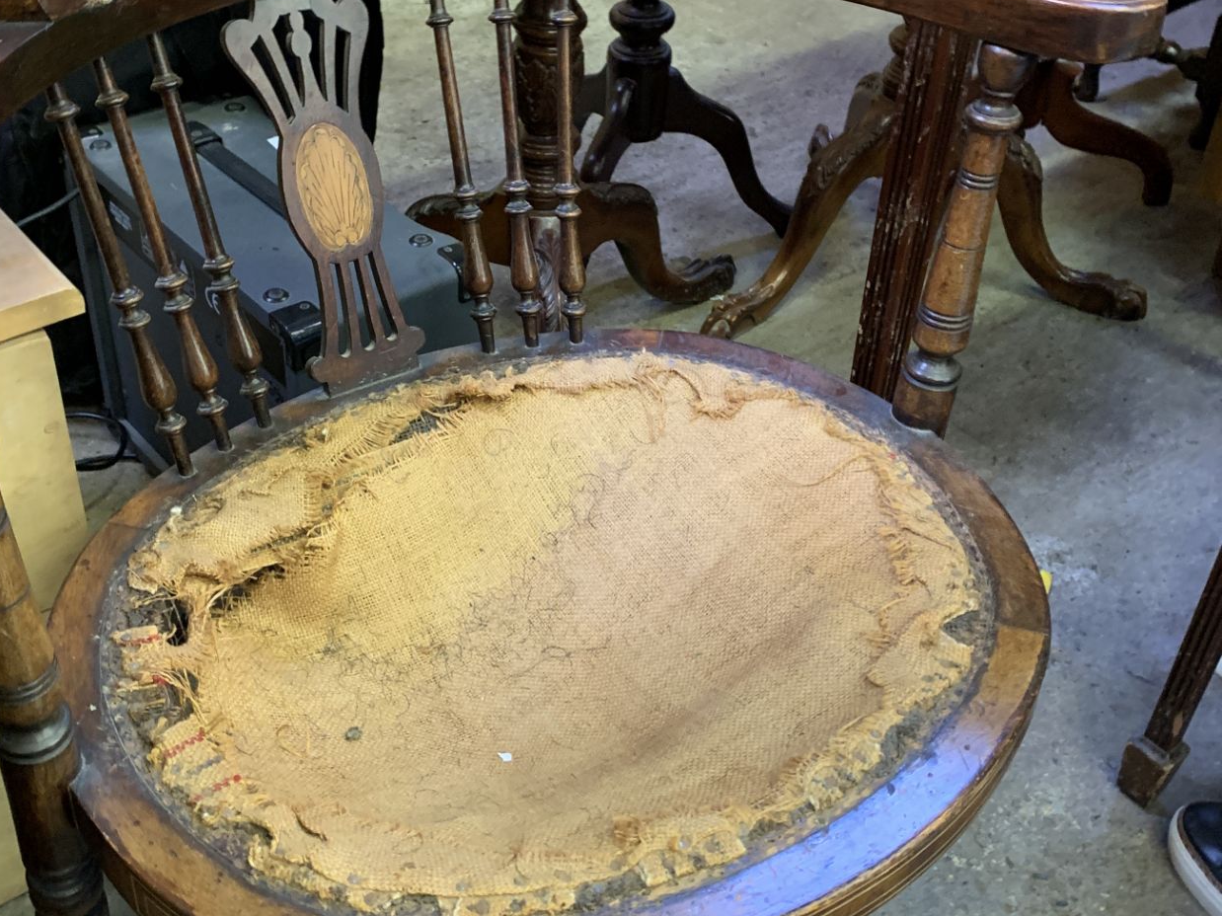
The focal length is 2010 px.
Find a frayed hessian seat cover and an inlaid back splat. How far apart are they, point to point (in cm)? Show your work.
Frayed hessian seat cover: pixel (542, 634), depth ≈ 105.1 cm
Inlaid back splat: pixel (328, 175), depth ≈ 113.8 cm
Difference across the image ≈ 27.6 cm
Depth difference = 113.8 - 105.1 = 8.7 cm
Distance = √(difference across the image² + depth difference²) = √(27.6² + 8.7²) = 28.9 cm
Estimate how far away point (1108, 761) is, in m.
1.471
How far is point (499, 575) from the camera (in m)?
1.082
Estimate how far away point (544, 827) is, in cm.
92.7
